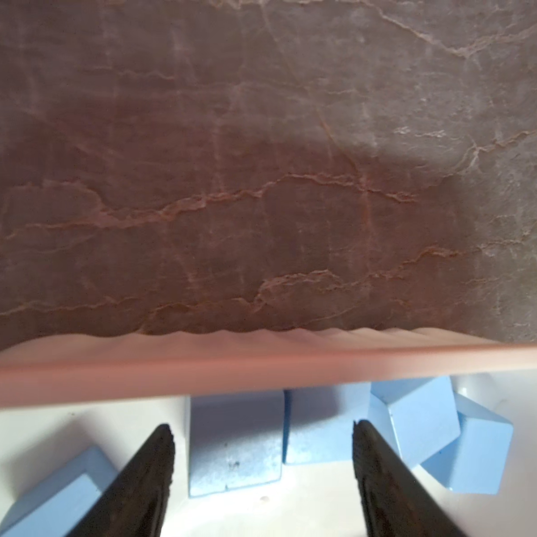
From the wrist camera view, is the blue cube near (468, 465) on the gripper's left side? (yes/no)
no
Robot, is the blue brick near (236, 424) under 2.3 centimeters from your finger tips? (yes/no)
yes
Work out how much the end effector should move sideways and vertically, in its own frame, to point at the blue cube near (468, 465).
8.5 centimeters to the right, then 3.7 centimeters down
